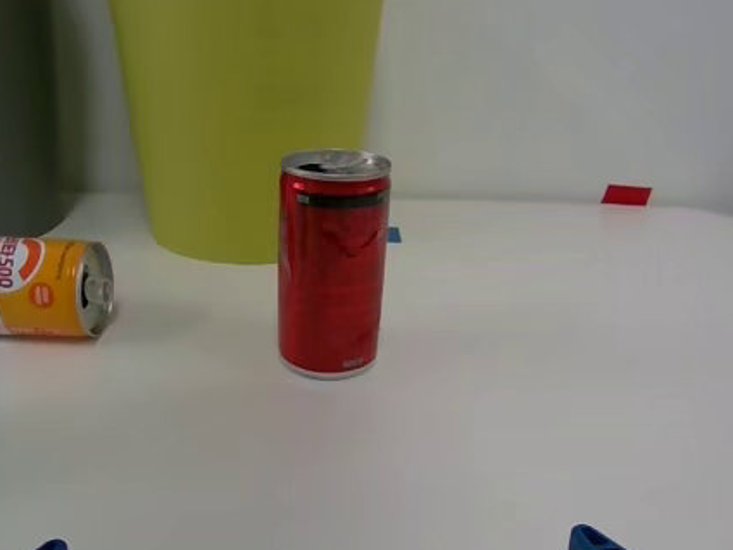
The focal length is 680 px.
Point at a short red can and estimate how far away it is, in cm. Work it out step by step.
Position in the image: (332, 262)
Edges: (330, 375), (336, 151)
Size in pixels = sqrt((336 - 330)**2 + (375 - 151)**2) = 224 px
Actual size ~ 11.1 cm
Depth = focal length * actual size / size in pixels = 680 * 11.1 / 224 = 33.7 cm
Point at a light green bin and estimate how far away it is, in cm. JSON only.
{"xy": [244, 56], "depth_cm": 41.0}
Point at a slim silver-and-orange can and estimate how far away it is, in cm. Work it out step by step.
Position in the image: (6, 285)
Edges: (9, 334), (13, 238)
Size in pixels = sqrt((13 - 9)**2 + (334 - 238)**2) = 96 px
Actual size ~ 5.2 cm
Depth = focal length * actual size / size in pixels = 680 * 5.2 / 96 = 36.8 cm
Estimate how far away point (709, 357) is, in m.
0.39
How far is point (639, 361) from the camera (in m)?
0.38
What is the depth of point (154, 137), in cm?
45.6
